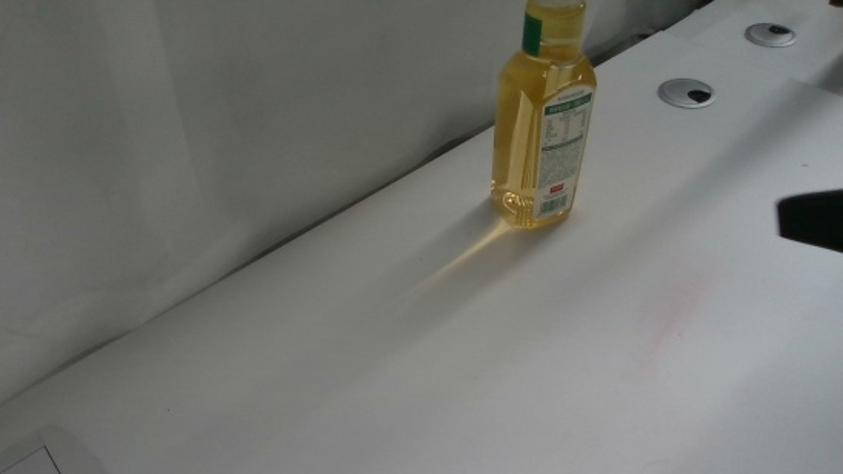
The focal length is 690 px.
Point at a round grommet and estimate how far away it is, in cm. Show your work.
Location: (683, 93)
Endpoints: (659, 93), (714, 93)
Size in pixels = 714 - 659 = 55 px
Physical size ≈ 4.6 cm
Distance from the camera = focal length * physical size / size in pixels = 690 * 4.6 / 55 = 57.7 cm
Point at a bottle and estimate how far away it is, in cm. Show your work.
Location: (546, 82)
Endpoints: (498, 109), (589, 117)
Size in pixels = sqrt((589 - 498)^2 + (117 - 109)^2) = 91 px
Physical size ≈ 6.2 cm
Distance from the camera = focal length * physical size / size in pixels = 690 * 6.2 / 91 = 47.0 cm
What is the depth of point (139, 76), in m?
0.396
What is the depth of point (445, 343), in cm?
48.5
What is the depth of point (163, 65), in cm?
40.3
